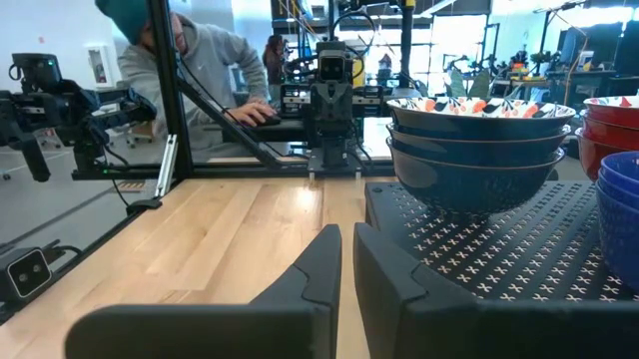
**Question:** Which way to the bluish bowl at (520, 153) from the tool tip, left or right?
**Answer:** right

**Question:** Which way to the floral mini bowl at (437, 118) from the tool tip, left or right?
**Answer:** right

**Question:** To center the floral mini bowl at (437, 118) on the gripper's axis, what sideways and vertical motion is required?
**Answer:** 6.7 cm to the right; 2.1 cm up

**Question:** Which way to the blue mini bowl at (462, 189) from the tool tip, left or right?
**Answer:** right

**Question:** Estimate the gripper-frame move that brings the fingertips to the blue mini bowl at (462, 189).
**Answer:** 8.5 cm to the right; 2.3 cm down; 10.0 cm forward

